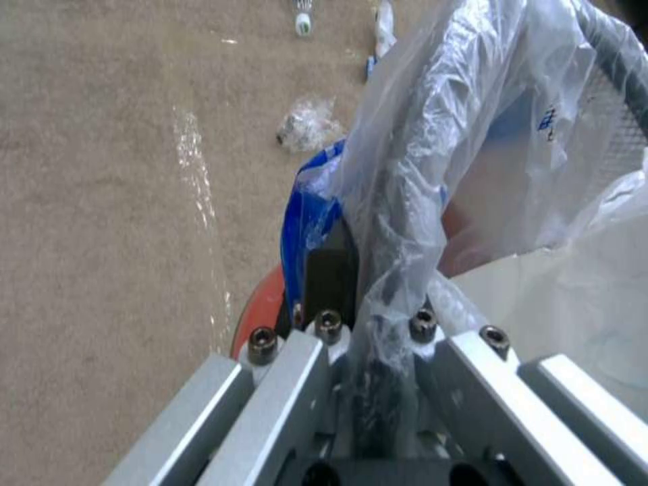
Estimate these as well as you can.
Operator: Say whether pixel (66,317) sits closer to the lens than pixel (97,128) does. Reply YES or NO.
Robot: YES.
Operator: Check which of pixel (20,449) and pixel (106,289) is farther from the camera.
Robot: pixel (106,289)
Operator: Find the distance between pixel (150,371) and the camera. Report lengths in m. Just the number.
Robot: 0.424
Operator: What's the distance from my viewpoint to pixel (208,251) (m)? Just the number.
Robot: 0.506
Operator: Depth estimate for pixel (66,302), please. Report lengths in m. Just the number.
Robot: 0.410
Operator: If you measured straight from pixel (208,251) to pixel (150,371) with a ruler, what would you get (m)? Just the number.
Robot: 0.148
